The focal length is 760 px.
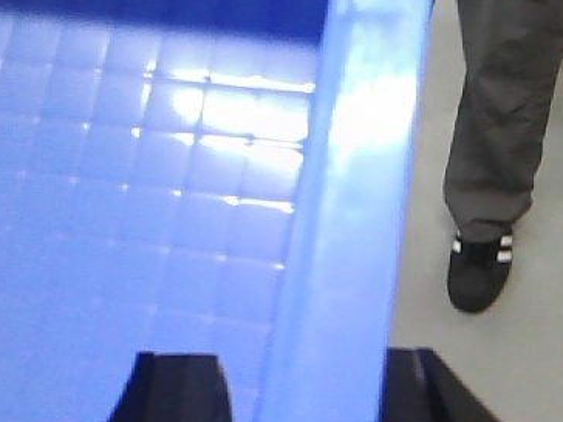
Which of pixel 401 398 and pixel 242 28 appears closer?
pixel 401 398

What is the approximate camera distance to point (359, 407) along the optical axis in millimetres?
107

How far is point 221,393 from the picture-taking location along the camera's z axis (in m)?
0.10

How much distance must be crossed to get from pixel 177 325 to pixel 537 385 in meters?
0.94

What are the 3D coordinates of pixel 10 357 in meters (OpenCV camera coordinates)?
(-0.094, 0.051, 0.268)

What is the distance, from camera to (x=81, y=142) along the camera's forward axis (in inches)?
10.91

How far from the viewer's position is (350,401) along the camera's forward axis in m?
0.11

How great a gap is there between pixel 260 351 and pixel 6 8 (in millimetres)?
171

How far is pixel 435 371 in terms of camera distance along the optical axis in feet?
0.35

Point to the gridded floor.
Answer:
[17,204]

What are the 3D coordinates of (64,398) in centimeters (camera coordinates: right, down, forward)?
(-7.7, 6.6, 27.3)

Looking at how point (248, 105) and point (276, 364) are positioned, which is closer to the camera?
point (276, 364)

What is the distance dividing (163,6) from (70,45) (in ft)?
0.13

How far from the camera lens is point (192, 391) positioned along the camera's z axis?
101 mm

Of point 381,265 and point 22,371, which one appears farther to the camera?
point 22,371

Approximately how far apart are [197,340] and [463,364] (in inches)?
35.62

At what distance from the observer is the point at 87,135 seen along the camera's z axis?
0.28m

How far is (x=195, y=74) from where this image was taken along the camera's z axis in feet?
1.00
